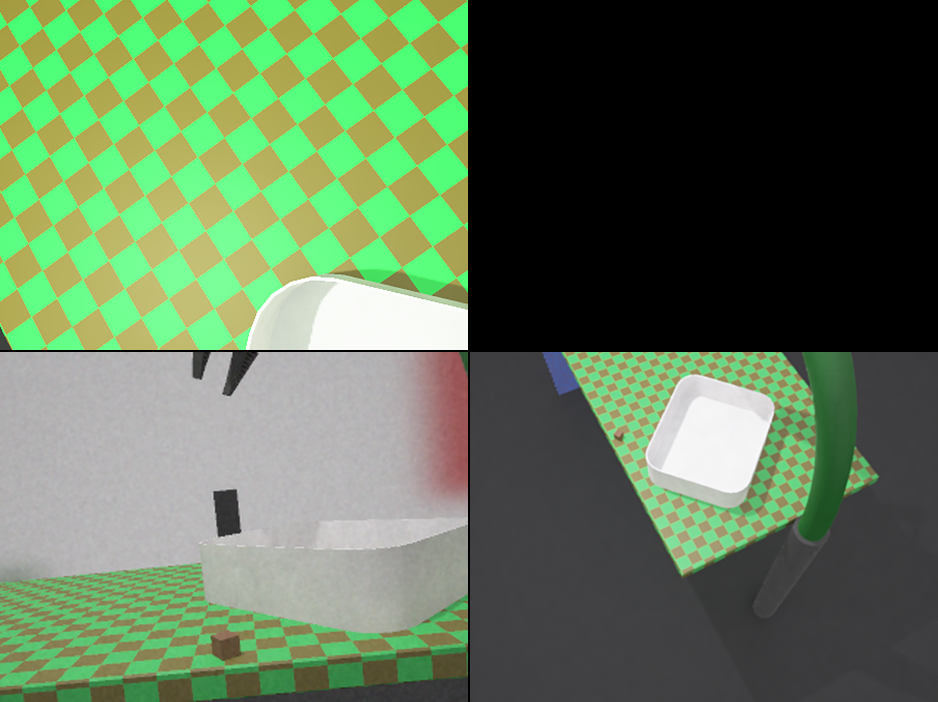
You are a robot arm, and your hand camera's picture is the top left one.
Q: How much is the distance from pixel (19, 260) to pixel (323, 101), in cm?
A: 31.8 cm
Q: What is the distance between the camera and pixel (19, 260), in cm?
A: 52.4 cm
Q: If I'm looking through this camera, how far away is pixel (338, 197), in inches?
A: 17.8 in
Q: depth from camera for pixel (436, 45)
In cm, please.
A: 45.0 cm
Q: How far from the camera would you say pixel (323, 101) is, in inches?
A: 18.5 in
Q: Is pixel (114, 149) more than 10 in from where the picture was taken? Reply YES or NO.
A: YES
